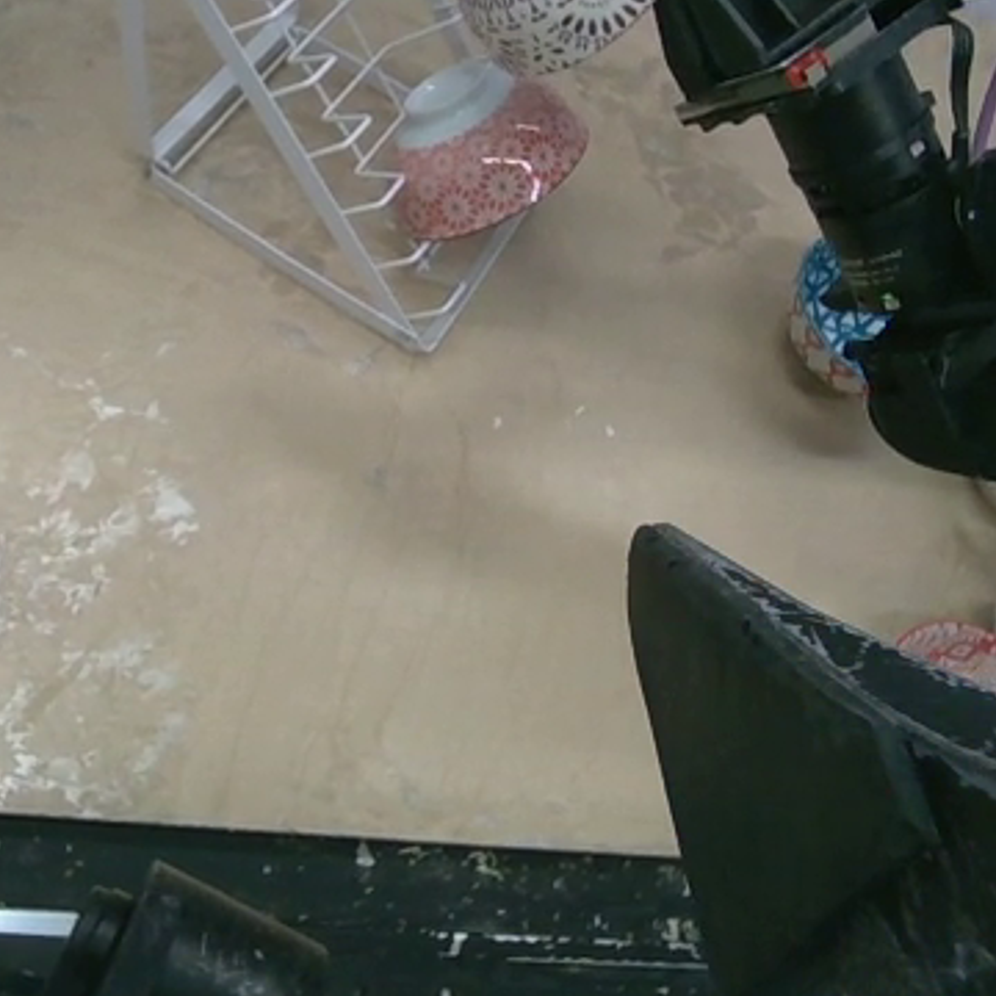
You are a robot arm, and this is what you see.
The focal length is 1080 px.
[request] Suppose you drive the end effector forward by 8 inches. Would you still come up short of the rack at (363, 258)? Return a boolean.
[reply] true
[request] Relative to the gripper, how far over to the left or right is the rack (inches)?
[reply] right: 0.3 inches
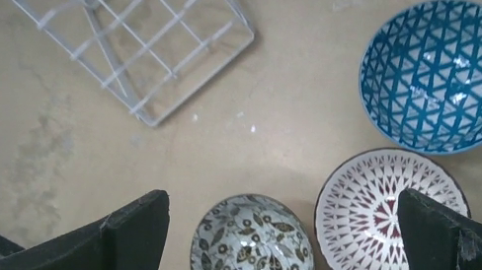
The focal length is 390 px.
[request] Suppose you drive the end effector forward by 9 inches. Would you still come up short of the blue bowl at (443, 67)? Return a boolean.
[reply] false
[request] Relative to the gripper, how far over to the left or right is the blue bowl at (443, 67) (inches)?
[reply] right: 5.4 inches
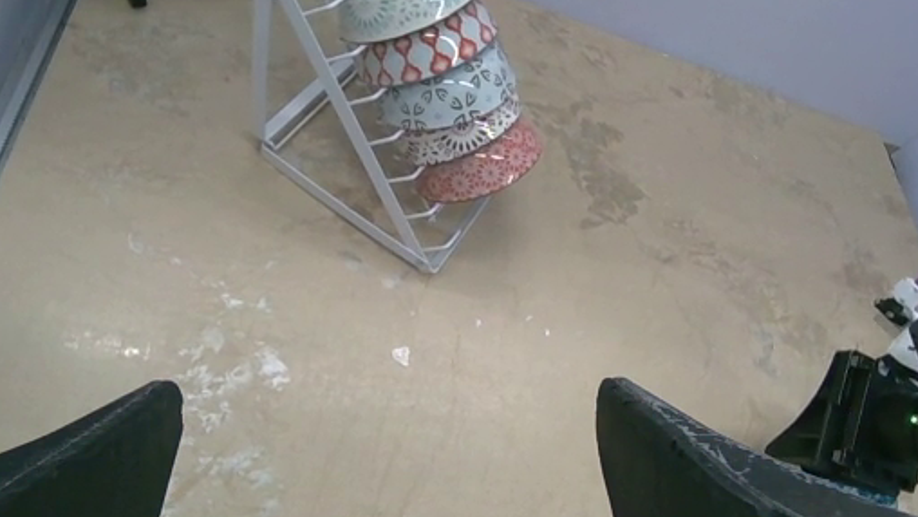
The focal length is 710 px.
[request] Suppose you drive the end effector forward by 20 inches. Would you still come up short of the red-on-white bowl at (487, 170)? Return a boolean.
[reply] false
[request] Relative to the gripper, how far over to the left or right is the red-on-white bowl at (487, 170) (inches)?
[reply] right: 2.4 inches
